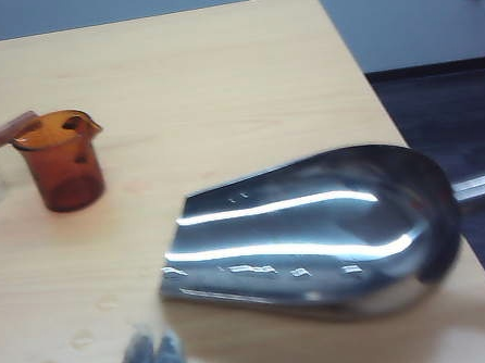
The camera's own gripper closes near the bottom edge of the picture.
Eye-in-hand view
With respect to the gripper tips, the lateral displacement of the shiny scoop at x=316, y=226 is 7.3 centimetres right.
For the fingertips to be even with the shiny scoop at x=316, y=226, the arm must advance 16.6 centimetres.
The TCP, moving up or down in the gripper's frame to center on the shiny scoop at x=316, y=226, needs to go 10.8 centimetres down.
